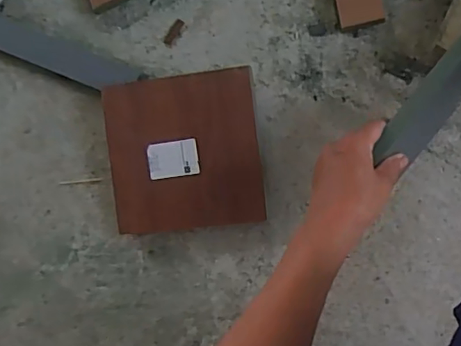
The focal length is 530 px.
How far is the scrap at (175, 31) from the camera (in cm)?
65.3
